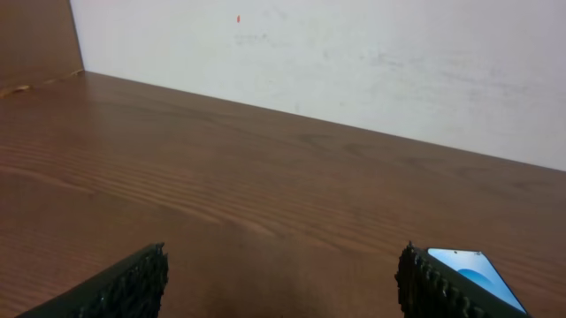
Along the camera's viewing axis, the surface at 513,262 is 0.347 m out.
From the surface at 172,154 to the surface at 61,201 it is 0.151 m.
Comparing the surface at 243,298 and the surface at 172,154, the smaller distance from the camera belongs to the surface at 243,298.
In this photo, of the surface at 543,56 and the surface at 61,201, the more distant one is the surface at 543,56.
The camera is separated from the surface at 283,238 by 0.327 m.
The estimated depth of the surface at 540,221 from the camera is 0.429 m.
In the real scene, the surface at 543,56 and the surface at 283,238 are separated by 0.559 m, point to point.
